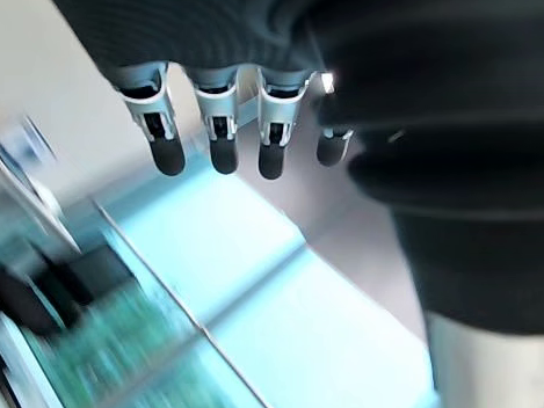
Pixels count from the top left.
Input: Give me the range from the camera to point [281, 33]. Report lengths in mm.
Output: approx. 68 millimetres
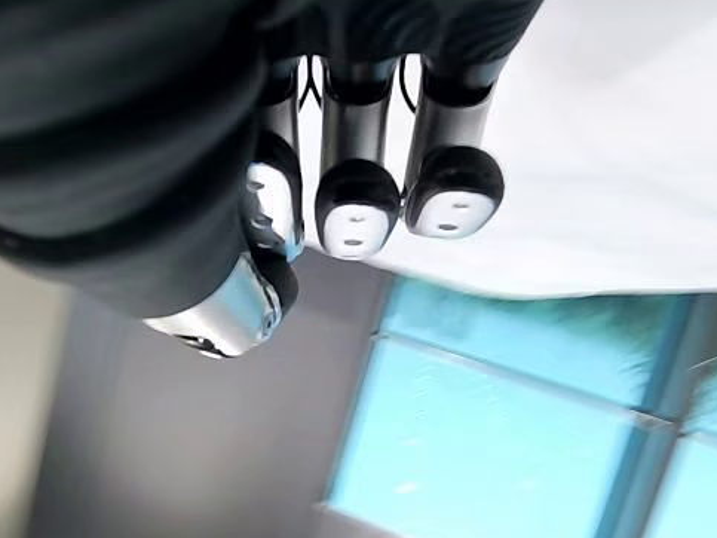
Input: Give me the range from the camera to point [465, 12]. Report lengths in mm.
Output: approx. 78 millimetres
